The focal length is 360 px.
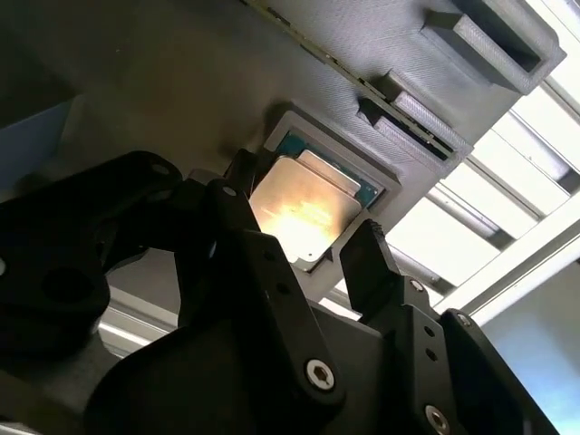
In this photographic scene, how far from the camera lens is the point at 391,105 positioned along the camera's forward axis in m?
0.118

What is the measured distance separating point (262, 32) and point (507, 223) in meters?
0.148

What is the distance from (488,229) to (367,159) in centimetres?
8.4

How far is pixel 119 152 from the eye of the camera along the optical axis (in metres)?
0.149

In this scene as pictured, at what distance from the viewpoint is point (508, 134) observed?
0.509 ft

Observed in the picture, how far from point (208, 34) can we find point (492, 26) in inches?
3.67

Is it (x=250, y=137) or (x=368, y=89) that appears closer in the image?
(x=368, y=89)

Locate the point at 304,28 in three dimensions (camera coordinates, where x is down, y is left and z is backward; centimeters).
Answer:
(-6.7, -0.6, -12.6)

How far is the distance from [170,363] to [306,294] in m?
0.133

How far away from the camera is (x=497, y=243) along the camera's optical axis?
187 mm

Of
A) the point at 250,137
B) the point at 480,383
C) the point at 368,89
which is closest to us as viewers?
the point at 480,383

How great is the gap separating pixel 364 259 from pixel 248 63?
85mm

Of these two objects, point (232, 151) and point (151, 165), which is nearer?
point (151, 165)

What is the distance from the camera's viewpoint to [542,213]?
177mm

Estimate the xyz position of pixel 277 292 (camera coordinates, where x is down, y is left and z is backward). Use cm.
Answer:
(1.6, 0.2, -7.6)

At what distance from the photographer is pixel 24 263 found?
6.1cm

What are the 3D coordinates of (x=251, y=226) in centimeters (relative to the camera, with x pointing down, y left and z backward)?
(0.3, 1.0, -9.9)

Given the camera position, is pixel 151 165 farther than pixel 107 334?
No

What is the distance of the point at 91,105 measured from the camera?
5.46 inches

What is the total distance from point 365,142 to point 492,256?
10.2 centimetres

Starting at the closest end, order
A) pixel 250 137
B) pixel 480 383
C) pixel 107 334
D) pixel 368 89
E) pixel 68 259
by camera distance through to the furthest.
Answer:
pixel 68 259 → pixel 480 383 → pixel 368 89 → pixel 250 137 → pixel 107 334

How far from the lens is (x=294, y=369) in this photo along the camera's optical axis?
61 millimetres

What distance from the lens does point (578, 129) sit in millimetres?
154
